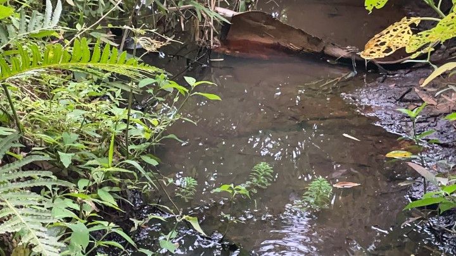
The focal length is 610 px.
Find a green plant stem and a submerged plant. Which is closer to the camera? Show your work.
Green plant stem: at (129, 110), depth: about 166.1 cm
Submerged plant: at (316, 195), depth: about 189.8 cm
Comparison: 166.1 < 189.8
Answer: green plant stem
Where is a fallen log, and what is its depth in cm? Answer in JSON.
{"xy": [286, 37], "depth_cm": 288.5}
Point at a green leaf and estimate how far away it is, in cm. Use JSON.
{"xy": [424, 202], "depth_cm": 163.1}
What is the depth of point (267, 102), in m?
2.508
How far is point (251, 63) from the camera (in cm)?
288.7
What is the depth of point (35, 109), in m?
1.724
